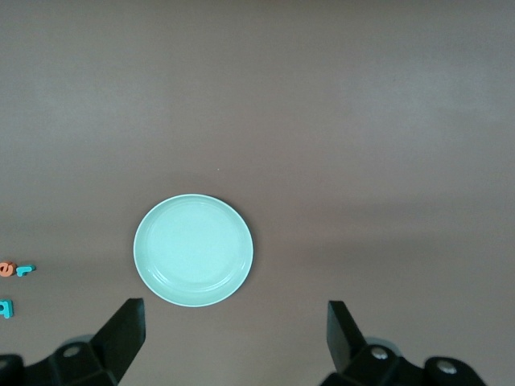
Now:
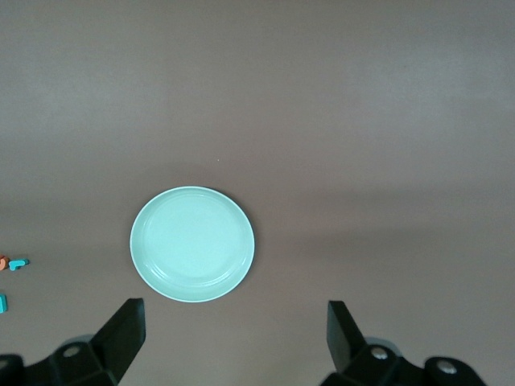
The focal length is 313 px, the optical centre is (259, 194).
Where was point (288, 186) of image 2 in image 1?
[285, 194]
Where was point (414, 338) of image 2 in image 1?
[410, 343]
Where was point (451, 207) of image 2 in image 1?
[442, 214]
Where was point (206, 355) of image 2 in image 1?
[206, 360]
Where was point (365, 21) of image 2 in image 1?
[356, 38]
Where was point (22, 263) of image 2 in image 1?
[29, 269]
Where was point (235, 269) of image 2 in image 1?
[234, 274]
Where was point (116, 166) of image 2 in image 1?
[121, 176]
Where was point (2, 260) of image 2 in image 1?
[10, 267]
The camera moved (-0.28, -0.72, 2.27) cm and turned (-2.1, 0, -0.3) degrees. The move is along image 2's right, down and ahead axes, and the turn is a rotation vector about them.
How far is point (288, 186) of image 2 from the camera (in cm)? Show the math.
Same point in image 1: (285, 194)
Lens distortion: small
With the camera's turn undone = (285, 194) rotated by (2.1, 0, 0.3) degrees = (285, 183)
Disparity in x = 285 − 288 = -3 px, too small to triangulate
Estimated depth ≈ 51.7 cm
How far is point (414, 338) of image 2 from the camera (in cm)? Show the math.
Same point in image 1: (410, 343)
Lens distortion: small
With the camera's turn undone = (410, 343) rotated by (2.1, 0, 0.3) degrees = (407, 330)
Disparity in y = 330 − 338 = -8 px, too small to triangulate
Estimated depth ≈ 58.6 cm
